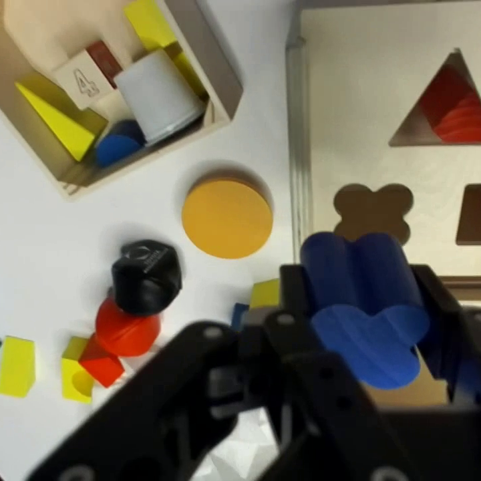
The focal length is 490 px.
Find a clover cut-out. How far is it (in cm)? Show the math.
Location: (373, 210)
Endpoints: (334, 210), (404, 215)
Apparent size = √((404 - 334)² + (215 - 210)²) = 70 px
Actual size ≈ 3.5 cm
Depth = focal length · actual size / apparent size = 490 · 3.5 / 70 = 24.5 cm
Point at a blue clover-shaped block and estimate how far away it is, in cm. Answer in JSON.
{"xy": [366, 335], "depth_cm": 14.0}
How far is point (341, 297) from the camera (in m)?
0.140
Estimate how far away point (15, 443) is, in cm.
60.4
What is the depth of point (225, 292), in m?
0.444
